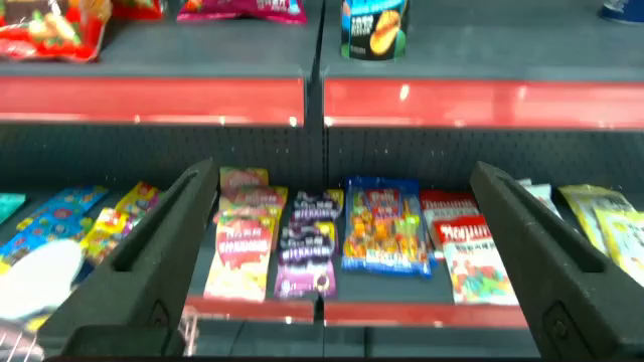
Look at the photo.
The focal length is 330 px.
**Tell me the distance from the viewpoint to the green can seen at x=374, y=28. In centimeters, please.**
It's roughly 28.5 centimeters from the lens.

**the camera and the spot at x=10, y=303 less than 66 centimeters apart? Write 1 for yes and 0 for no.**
1

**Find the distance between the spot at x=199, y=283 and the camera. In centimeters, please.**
59.0 centimeters or so.

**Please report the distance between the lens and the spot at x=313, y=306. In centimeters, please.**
That's 56.5 centimeters.

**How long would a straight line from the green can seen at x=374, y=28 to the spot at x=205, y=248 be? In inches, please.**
It comes to 20.5 inches.

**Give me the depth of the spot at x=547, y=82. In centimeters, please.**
Its depth is about 27.5 centimeters.

